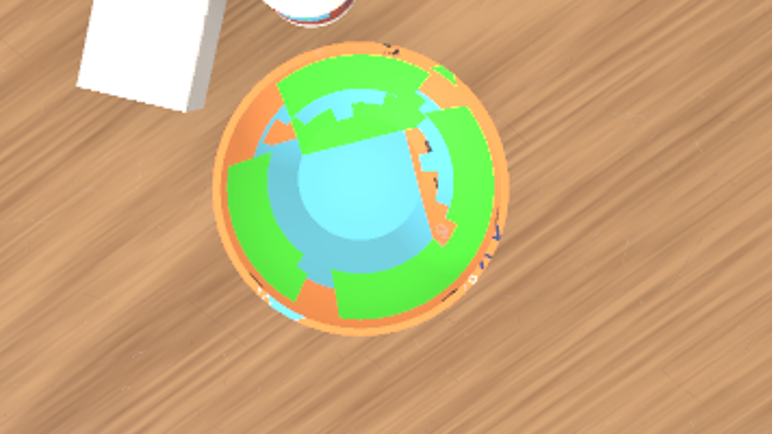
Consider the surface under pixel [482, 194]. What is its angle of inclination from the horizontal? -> About 65 degrees.
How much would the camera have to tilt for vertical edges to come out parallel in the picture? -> About 80 degrees.
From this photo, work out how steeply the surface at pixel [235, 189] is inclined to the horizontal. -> About 68 degrees.
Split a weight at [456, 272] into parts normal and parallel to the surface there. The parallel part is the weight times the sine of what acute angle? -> About 70 degrees.
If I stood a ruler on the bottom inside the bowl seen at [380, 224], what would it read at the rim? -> About 0.049 m.
